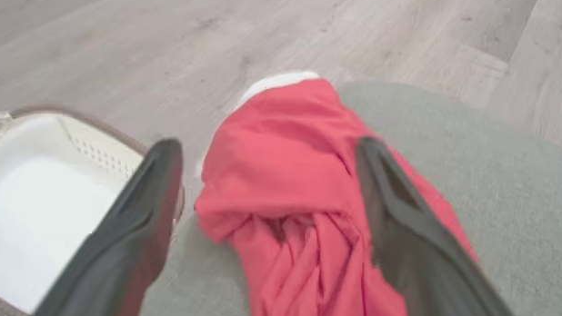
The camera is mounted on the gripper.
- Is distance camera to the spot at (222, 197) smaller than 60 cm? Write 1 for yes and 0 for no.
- 1
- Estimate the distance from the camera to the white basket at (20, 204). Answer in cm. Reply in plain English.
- Roughly 58.8 cm from the viewpoint.
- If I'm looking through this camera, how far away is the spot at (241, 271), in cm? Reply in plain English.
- It's 26.3 cm away.
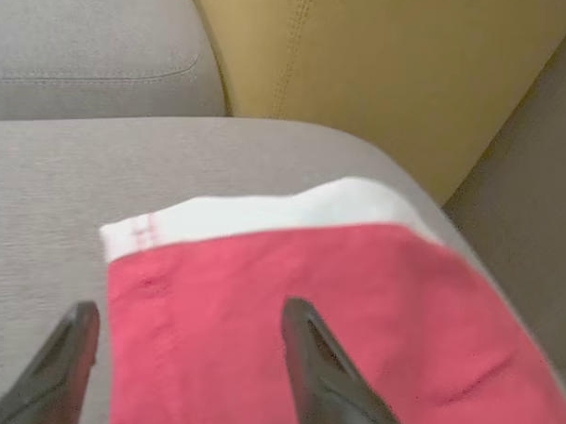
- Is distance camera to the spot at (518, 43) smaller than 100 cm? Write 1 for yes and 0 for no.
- 1
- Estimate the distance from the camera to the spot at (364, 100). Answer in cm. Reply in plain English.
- Roughly 49.7 cm from the viewpoint.
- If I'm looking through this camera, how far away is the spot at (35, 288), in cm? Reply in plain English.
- It's 20.2 cm away.
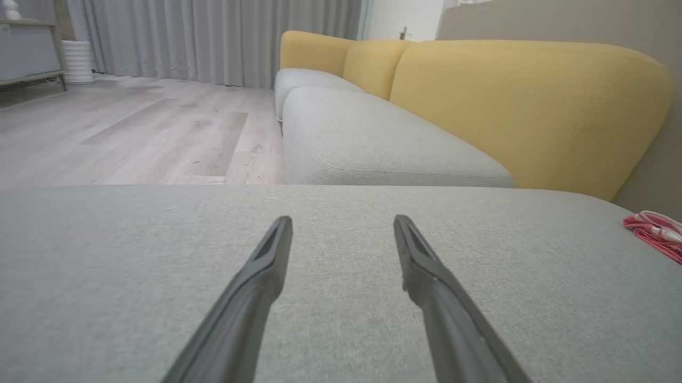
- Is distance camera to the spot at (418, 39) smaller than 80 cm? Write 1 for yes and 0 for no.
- 0
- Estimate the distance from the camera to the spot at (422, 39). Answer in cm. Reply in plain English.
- Roughly 179.7 cm from the viewpoint.
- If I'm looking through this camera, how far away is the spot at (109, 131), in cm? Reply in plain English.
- It's 140.0 cm away.
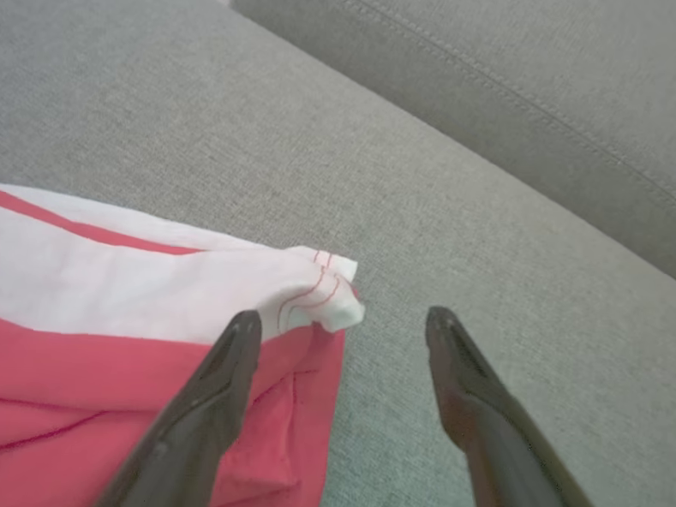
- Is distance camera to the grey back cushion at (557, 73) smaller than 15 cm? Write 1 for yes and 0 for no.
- 0
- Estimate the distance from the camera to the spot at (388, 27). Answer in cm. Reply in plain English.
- Roughly 34.4 cm from the viewpoint.
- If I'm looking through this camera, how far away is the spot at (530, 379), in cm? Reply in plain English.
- It's 18.4 cm away.
